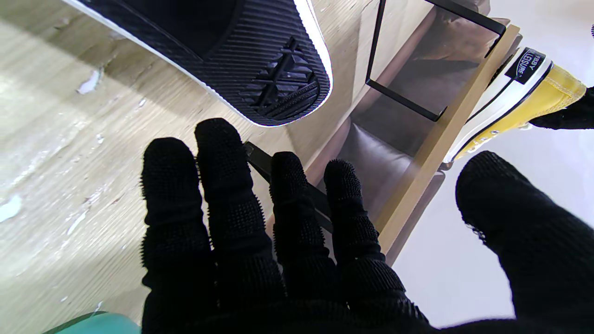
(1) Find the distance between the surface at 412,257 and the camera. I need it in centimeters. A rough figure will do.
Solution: It's 41cm away.
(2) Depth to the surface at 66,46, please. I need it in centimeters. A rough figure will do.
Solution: 10cm from the camera.
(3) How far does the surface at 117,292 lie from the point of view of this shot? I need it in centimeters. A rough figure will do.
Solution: About 21cm from the camera.
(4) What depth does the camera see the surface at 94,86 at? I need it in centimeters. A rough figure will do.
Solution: 12cm.
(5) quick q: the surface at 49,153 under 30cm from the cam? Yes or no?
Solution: Yes.
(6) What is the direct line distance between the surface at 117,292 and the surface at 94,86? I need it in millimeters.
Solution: Just about 187mm.
